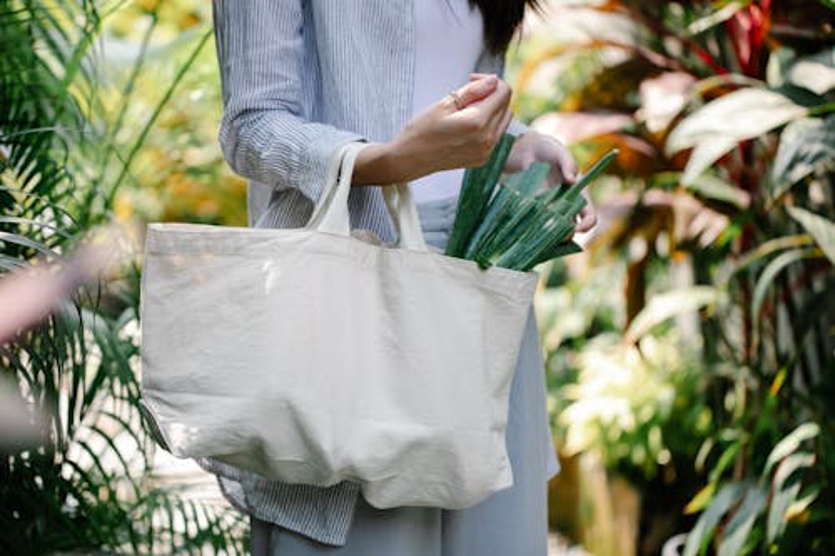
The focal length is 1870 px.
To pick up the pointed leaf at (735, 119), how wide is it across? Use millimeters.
It measures about 82 millimeters.
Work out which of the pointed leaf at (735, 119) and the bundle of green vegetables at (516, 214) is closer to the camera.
It's the bundle of green vegetables.
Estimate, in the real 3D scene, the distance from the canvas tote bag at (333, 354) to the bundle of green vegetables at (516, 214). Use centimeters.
Around 31.7 centimeters, point to point.
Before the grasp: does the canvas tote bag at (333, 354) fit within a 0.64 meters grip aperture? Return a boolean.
true
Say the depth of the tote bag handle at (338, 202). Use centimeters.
Estimated at 203.2 centimeters.
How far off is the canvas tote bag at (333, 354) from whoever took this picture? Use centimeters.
200.1 centimeters.
